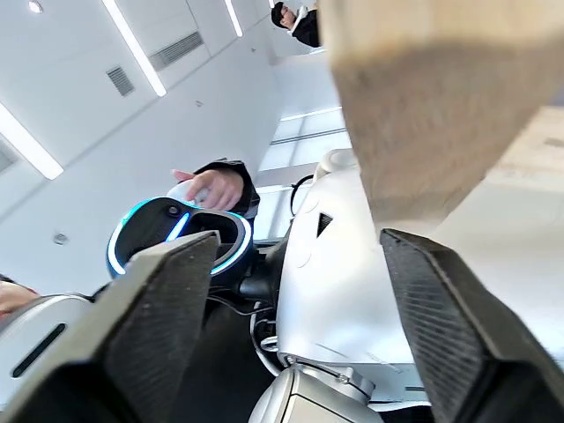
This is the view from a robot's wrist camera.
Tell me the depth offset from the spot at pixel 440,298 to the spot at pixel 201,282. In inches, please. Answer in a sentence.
In this image, the spot at pixel 201,282 is behind the spot at pixel 440,298 by roughly 1.0 in.
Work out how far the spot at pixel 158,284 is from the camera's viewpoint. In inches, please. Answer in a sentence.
The distance from the camera to the spot at pixel 158,284 is 2.6 in.
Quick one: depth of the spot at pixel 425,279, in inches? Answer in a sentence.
Judging by eye, the spot at pixel 425,279 is 2.7 in from the camera.
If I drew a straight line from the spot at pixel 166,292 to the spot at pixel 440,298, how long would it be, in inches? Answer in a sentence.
The direct distance between the spot at pixel 166,292 and the spot at pixel 440,298 works out to 2.7 in.
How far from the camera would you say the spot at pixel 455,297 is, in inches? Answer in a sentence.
The range from the camera to the spot at pixel 455,297 is 2.3 in.
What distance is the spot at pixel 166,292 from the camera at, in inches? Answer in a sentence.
Judging by eye, the spot at pixel 166,292 is 2.7 in from the camera.
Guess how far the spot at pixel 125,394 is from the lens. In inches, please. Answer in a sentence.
In camera coordinates, the spot at pixel 125,394 has a depth of 2.1 in.
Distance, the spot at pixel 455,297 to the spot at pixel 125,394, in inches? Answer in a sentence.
A string stretched from the spot at pixel 455,297 to the spot at pixel 125,394 would measure 2.9 in.
